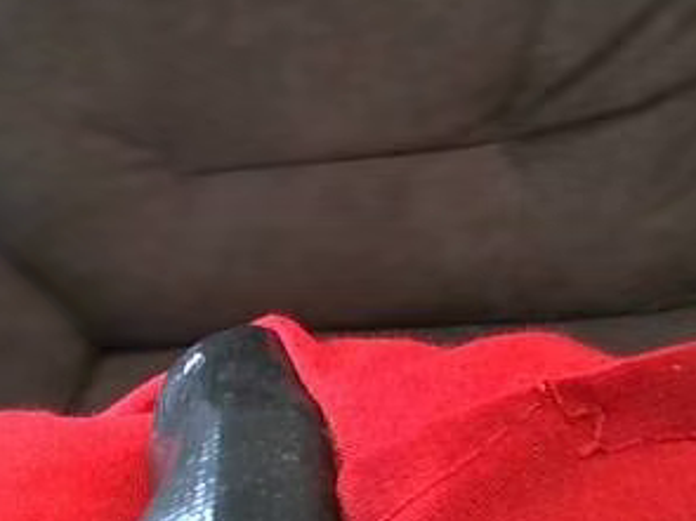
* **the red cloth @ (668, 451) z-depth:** 62mm
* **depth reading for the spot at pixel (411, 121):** 631mm
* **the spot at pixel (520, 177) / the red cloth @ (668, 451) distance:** 589mm
